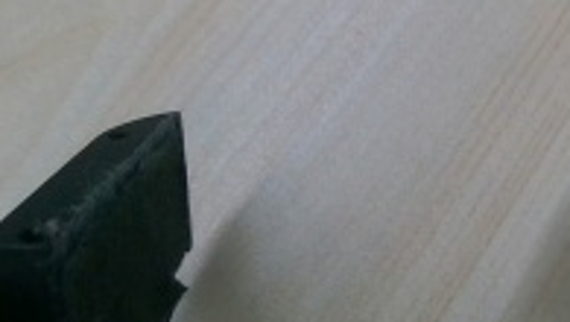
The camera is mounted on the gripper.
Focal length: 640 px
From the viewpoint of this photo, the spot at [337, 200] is 11.7 cm away.
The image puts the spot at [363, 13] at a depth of 13.1 cm.
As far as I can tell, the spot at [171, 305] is 11.1 cm from the camera.
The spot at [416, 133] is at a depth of 12.0 cm.
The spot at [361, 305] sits 11.0 cm from the camera.
